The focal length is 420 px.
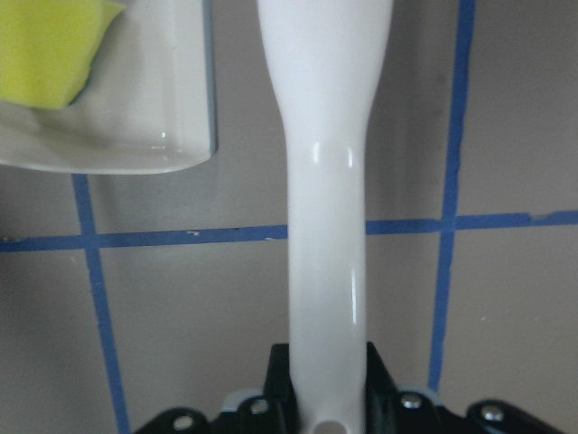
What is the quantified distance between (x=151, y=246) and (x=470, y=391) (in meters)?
0.262

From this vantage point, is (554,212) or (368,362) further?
(554,212)

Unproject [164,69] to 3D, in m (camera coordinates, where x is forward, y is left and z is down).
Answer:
(0.246, 0.074, -0.088)

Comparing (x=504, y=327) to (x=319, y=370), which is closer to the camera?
(x=319, y=370)

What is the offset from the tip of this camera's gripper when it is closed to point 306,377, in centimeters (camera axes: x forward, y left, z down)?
(-3.5, 0.7, -1.0)

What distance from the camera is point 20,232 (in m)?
0.279

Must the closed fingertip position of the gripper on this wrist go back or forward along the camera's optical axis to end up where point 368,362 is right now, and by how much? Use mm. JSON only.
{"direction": "back", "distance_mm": 20}

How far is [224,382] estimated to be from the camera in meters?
0.317

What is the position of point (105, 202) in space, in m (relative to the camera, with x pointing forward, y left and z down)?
(0.274, 0.121, -0.011)

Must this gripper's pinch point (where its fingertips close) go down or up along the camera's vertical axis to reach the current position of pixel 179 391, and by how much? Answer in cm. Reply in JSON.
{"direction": "down", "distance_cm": 7.3}

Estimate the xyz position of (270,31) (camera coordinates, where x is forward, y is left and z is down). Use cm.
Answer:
(12.4, 0.6, -5.5)

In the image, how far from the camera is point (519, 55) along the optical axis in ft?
0.815

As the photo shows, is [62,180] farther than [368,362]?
Yes

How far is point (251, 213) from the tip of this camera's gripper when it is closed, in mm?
136

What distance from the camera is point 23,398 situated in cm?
31.9

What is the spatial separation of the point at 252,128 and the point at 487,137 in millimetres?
147

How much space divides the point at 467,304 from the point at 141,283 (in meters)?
0.230

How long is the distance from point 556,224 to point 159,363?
297 millimetres

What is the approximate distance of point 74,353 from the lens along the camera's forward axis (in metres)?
0.307

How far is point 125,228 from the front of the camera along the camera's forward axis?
27.9cm

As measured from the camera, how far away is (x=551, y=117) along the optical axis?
0.851 ft

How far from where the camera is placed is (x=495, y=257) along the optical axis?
0.288m

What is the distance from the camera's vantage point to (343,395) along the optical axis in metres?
0.125

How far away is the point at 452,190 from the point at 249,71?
0.489 feet

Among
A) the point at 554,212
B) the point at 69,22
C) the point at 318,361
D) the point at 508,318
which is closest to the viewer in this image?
the point at 318,361

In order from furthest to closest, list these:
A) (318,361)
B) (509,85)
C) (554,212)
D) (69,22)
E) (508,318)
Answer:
(508,318)
(554,212)
(509,85)
(69,22)
(318,361)
